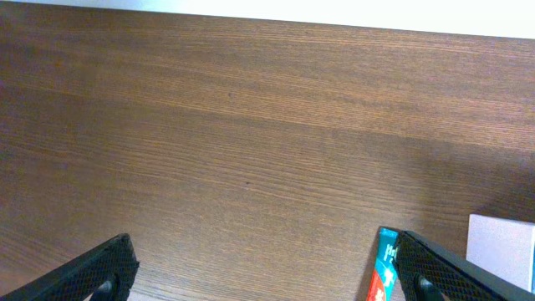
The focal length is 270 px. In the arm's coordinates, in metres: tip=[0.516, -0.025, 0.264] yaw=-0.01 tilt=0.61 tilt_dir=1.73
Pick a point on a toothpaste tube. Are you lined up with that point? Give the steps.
Toothpaste tube: pixel (385, 274)
Spot straight below the gripper: (291, 205)
Offset right in the picture ≈ 0.112 m
Offset up in the picture ≈ -0.079 m
Picture right, in the arm's axes = (cos(yaw), sin(yaw)) = (cos(-0.01), sin(-0.01)) = (1.000, -0.010)
Picture up, in the arm's axes = (-sin(yaw), cos(yaw)) = (0.010, 1.000)
Move = offset right × picture right + offset up × picture up = 0.112 × (1.000, -0.010) + (-0.079) × (0.010, 1.000) = (0.111, -0.080) m
Goal = tip + move = (0.516, -0.025) + (0.111, -0.080) = (0.627, -0.105) m
Distance to move = √(0.111² + (-0.080)²) = 0.137 m
Lined up (within 0.02 m)? 0.137 ≥ 0.02, so no
